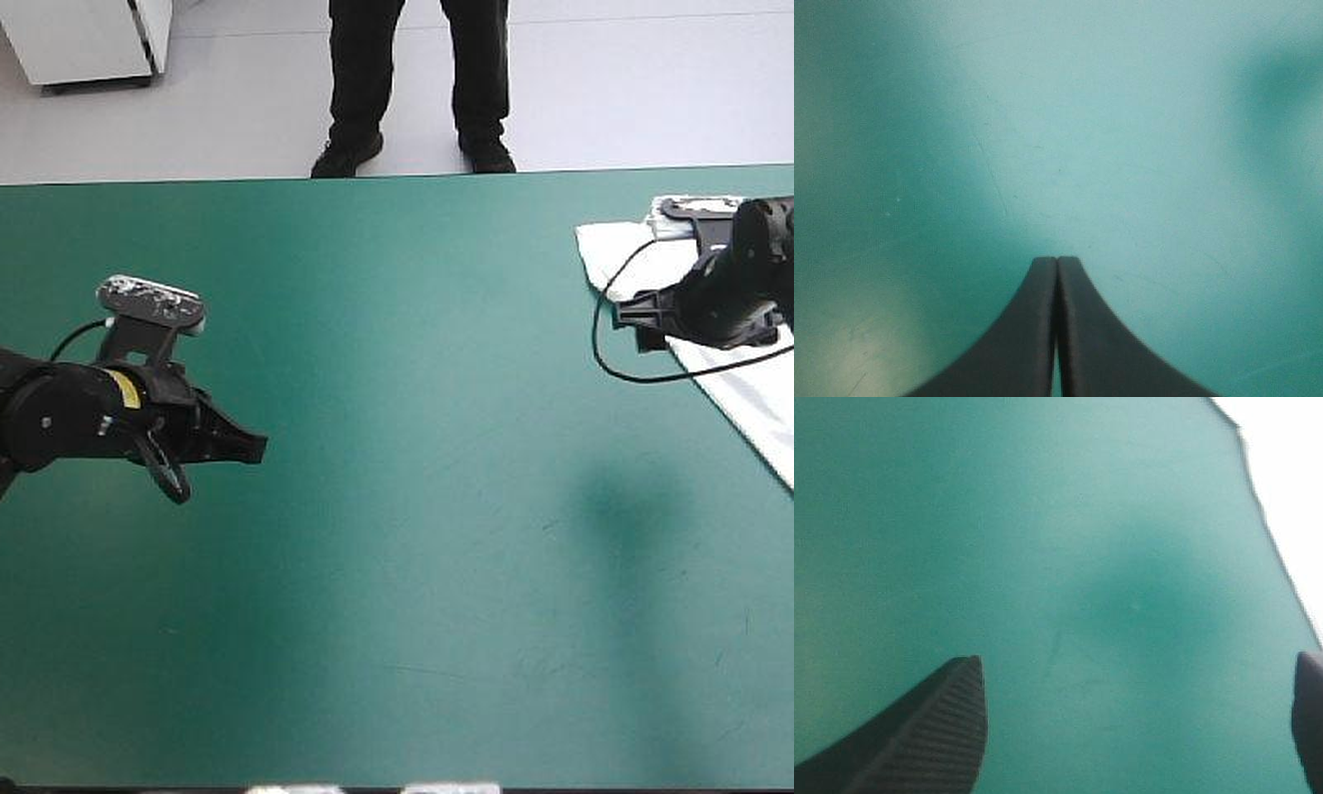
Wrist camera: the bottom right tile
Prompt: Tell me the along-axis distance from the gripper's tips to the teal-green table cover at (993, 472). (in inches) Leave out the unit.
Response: 5.4

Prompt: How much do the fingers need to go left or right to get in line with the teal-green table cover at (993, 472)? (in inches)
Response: left: 2.4

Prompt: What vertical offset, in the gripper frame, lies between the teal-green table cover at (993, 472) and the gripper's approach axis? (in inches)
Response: up: 0.7

